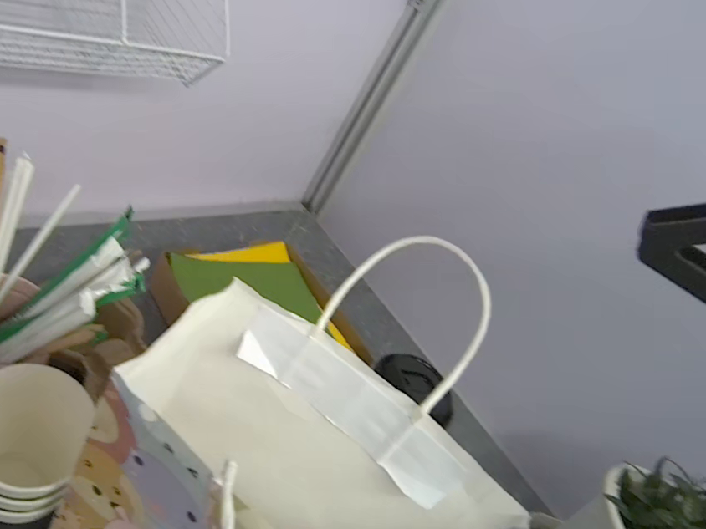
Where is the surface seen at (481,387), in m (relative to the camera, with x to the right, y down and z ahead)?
(0.172, 0.166, 0.899)

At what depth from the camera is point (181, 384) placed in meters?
0.33

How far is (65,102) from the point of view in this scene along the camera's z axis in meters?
0.60

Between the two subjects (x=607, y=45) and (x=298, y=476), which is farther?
(x=607, y=45)

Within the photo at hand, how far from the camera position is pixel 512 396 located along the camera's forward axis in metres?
0.87

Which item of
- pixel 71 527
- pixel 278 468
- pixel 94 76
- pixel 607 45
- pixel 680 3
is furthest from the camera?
pixel 607 45

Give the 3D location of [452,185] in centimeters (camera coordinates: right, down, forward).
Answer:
(13.5, -11.1, 89.8)

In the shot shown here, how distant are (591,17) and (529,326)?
0.37 m

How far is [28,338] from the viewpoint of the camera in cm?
37.0

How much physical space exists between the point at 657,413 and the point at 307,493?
1.778ft

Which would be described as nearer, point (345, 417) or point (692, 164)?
point (345, 417)

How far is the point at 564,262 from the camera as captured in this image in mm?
816

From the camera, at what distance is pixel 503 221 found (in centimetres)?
85.7

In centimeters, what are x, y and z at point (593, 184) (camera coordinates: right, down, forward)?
(27.8, -9.3, 78.7)

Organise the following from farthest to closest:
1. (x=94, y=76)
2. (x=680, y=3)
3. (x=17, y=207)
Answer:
(x=680, y=3), (x=94, y=76), (x=17, y=207)

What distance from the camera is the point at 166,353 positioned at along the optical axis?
0.28m

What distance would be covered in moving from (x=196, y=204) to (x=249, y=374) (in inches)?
22.19

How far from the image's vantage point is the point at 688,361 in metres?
0.75

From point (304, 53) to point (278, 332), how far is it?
1.825 ft

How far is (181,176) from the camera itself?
807mm

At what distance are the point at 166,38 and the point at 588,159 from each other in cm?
53.4

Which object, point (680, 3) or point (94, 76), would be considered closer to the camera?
point (94, 76)

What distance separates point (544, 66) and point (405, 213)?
271mm
